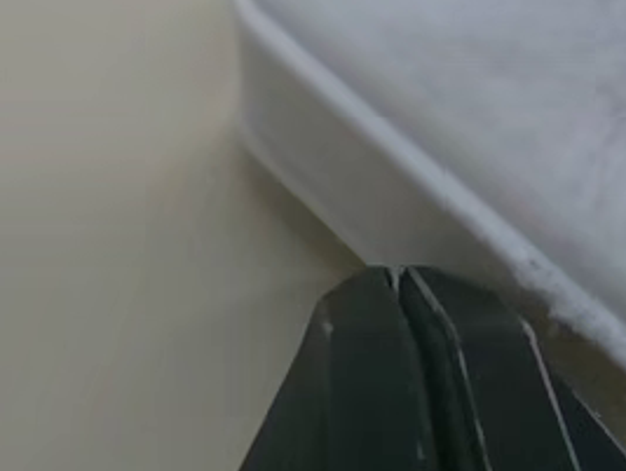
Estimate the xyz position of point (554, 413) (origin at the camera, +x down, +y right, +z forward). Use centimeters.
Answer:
(1.3, 1.7, 6.7)

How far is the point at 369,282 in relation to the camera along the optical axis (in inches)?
3.21

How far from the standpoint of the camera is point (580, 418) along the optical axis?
0.067m

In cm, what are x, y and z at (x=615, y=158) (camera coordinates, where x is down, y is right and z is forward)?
(-0.7, 2.9, 8.9)

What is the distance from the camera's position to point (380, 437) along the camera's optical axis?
0.211ft

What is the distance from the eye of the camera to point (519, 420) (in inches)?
2.58

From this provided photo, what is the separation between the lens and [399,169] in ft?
0.305

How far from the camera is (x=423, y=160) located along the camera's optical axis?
0.092 meters

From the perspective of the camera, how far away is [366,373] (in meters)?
0.070

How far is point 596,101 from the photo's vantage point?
0.307 feet

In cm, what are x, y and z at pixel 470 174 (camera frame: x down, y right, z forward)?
(-0.6, 1.5, 8.9)

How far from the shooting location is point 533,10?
0.330 feet
